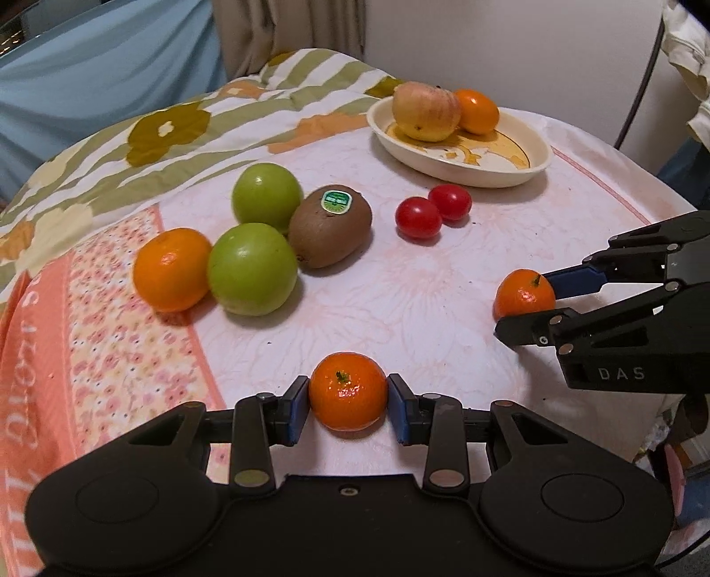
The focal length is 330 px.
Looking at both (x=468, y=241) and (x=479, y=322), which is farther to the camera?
(x=468, y=241)

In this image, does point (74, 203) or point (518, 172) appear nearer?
point (518, 172)

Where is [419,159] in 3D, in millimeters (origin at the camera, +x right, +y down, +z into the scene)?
(58, -125, 250)

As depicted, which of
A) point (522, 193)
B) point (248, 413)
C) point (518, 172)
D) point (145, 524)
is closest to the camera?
point (145, 524)

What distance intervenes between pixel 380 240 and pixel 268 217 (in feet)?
0.27

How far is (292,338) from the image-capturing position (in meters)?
0.19

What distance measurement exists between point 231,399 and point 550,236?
0.27 metres

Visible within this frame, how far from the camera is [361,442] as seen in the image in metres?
0.15

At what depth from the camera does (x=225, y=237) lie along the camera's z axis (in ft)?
0.56

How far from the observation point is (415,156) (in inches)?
9.85

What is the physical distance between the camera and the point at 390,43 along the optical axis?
3.406 feet

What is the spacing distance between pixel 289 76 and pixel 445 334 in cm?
112.8

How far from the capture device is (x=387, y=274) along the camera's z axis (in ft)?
0.71

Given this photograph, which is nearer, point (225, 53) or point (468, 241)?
point (468, 241)

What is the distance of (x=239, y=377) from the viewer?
17.6 cm

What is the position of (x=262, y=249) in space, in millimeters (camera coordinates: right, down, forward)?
(-47, -33, 173)

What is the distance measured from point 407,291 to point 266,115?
72.1 cm

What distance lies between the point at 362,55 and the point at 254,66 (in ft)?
1.72

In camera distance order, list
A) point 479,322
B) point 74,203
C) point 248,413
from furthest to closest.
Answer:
point 74,203, point 479,322, point 248,413

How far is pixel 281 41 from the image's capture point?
89.5 centimetres

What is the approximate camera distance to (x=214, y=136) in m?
0.67

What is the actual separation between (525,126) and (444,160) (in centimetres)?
17.5

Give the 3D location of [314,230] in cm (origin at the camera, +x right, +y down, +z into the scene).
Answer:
(-2.1, -4.9, 19.8)
